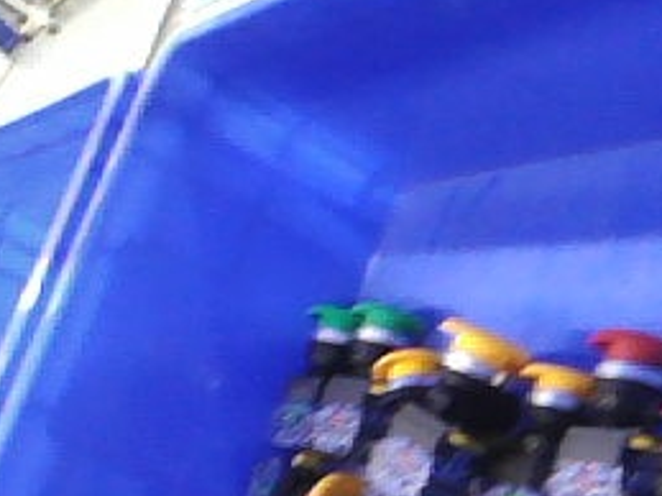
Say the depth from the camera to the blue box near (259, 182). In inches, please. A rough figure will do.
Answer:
about 26 in
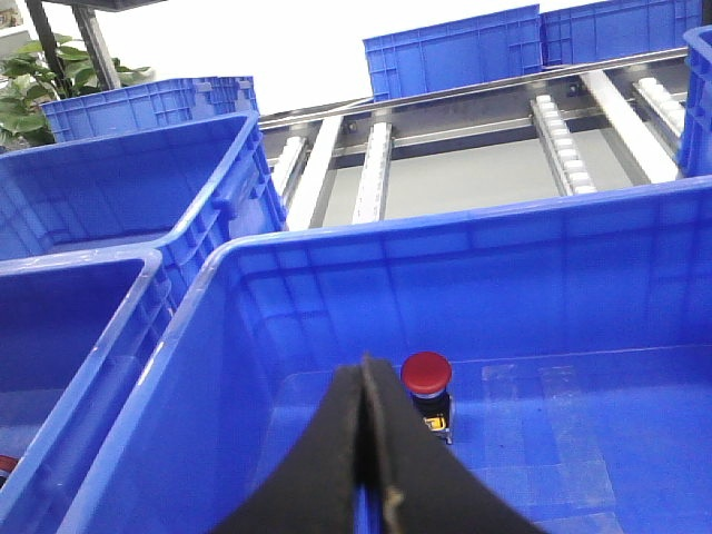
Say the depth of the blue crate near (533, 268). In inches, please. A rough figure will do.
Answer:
about 17 in
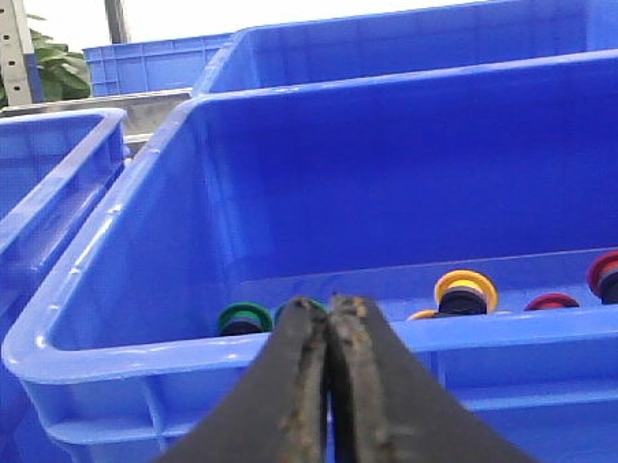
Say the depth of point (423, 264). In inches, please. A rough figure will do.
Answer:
about 22 in
